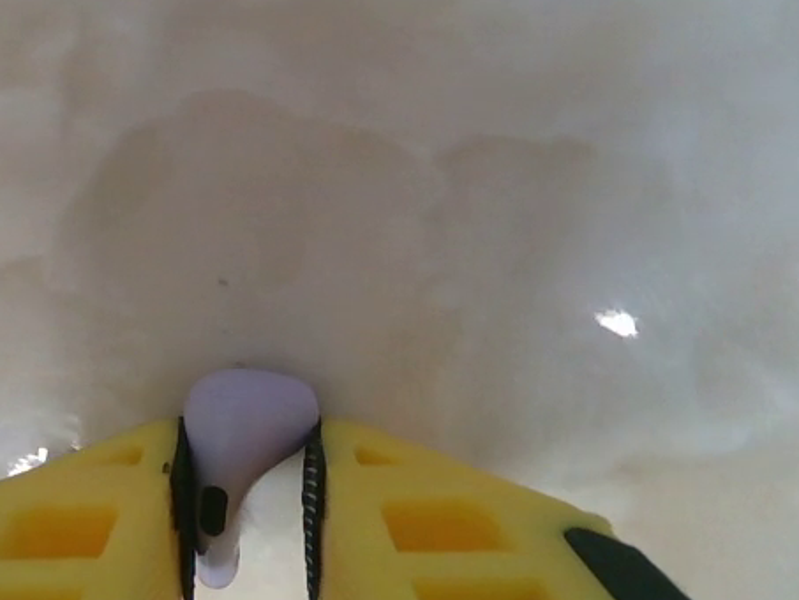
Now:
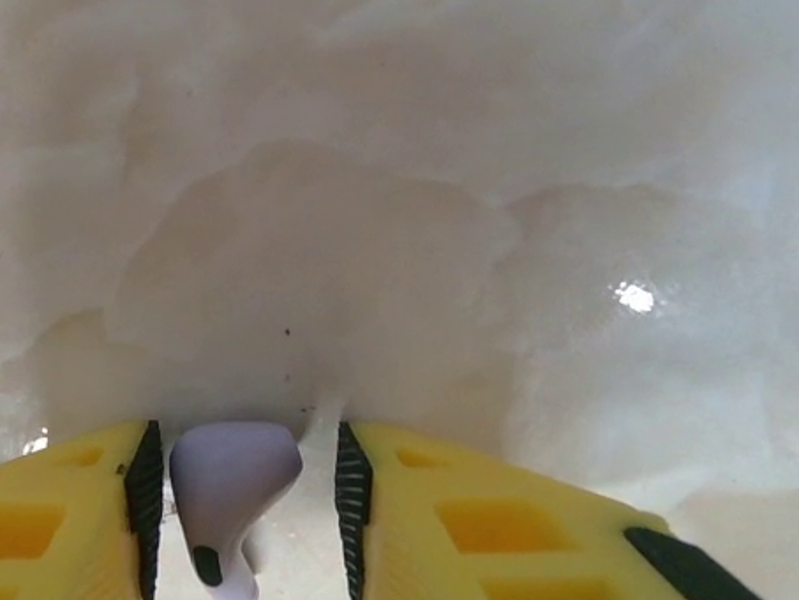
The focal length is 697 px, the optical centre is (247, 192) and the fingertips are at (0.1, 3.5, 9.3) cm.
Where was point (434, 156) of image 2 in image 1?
[365, 106]
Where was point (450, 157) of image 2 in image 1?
[380, 108]
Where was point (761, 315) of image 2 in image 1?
[684, 272]
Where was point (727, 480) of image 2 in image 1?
[661, 444]
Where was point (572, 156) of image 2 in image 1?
[496, 108]
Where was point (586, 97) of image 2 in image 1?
[508, 50]
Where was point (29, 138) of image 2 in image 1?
out of view
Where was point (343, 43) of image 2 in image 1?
out of view
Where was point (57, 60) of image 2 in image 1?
[0, 7]
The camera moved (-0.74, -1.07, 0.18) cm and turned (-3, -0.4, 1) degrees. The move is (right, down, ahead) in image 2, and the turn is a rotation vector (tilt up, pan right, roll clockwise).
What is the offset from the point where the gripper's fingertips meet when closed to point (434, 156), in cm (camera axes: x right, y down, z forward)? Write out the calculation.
Same point in image 1: (365, 106)
Lens distortion: small
Without the rotation = (365, 106) rotated by (3, 0.4, -1) degrees = (369, 66)
Parallax in y = 66 − 156 = -90 px
Pixels from centre = 66 − 192 = -126 px
Depth = (focal length × move down − pixels from centre × move ahead) ÷ parallax = (697 × (-1.07) − (-126) × 0.18) ÷ (-90) = (-745.79 − (-22.68)) ÷ (-90) = -723.11 ÷ (-90) = 8.0 cm
Right of the camera = (x − centre x) × depth ÷ focal length = (434 − 247) × 8.0 ÷ 697 = 2.1 cm
Down from the camera = (y − centre y) × depth ÷ focal length = (156 − 192) × 8.0 ÷ 697 = -0.4 cm
From the fingertips = (right, down, depth) − fingertips = (2.1, -0.4, 8.0) − (0.1, 3.5, 9.3) = (2.0, -3.9, -1.3) cm
Between the fingers? no
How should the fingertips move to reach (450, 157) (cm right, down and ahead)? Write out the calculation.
Same point in image 1: (380, 108)
Lens distortion: small
Without the rotation = (380, 108) rotated by (3, 0.4, -1) degrees = (384, 68)
Parallax in y = 68 − 157 = -89 px
Pixels from centre = 68 − 192 = -124 px
Depth = (focal length × move down − pixels from centre × move ahead) ÷ parallax = (697 × (-1.07) − (-124) × 0.18) ÷ (-89) = (-745.79 − (-22.32)) ÷ (-89) = -723.47 ÷ (-89) = 8.1 cm
Right of the camera = (x − centre x) × depth ÷ focal length = (450 − 247) × 8.1 ÷ 697 = 2.4 cm
Down from the camera = (y − centre y) × depth ÷ focal length = (157 − 192) × 8.1 ÷ 697 = -0.4 cm
From the fingertips = (right, down, depth) − fingertips = (2.4, -0.4, 8.1) − (0.1, 3.5, 9.3) = (2.3, -3.9, -1.2) cm
Between the fingers? no
